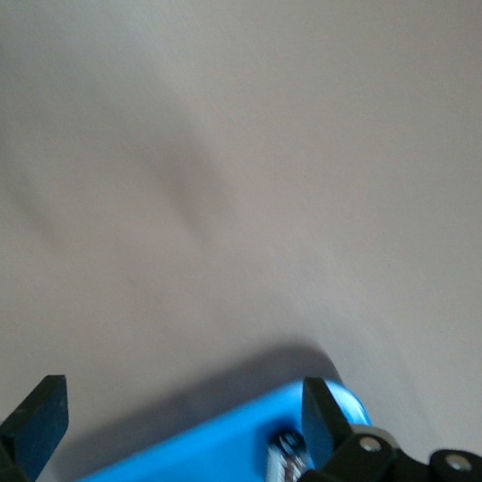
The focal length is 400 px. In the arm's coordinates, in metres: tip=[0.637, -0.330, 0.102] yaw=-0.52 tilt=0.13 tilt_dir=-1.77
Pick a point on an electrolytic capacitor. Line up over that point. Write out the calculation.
Electrolytic capacitor: at (287, 448)
Going straight down, the gripper lands at: (188, 308)
Error right in the picture ≈ 0.065 m
Error up in the picture ≈ -0.095 m
Picture right, in the arm's axes = (cos(yaw), sin(yaw)) = (cos(-0.52), sin(-0.52)) = (0.868, -0.497)
Picture up, in the arm's axes = (-sin(yaw), cos(yaw)) = (0.497, 0.868)
Move = error right * picture right + error up * picture up = 0.065 * (0.868, -0.497) + (-0.095) * (0.497, 0.868) = (0.009, -0.115) m
Goal = tip + move = (0.637, -0.330) + (0.009, -0.115) = (0.646, -0.445) m
Length of the move = sqrt(0.009^2 + (-0.115)^2) = 0.115 m
Lined up before the move (within 0.02 m)? 0.115 >= 0.02, so no
